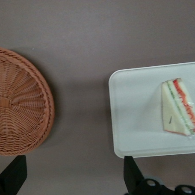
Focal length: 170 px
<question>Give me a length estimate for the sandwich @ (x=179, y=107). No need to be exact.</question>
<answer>around 14cm</answer>
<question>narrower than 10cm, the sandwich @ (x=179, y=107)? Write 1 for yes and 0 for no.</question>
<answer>1</answer>
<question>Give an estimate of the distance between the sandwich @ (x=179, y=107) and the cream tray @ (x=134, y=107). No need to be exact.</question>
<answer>around 11cm</answer>
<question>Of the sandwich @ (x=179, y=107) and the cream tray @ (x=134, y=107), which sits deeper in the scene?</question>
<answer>the cream tray</answer>
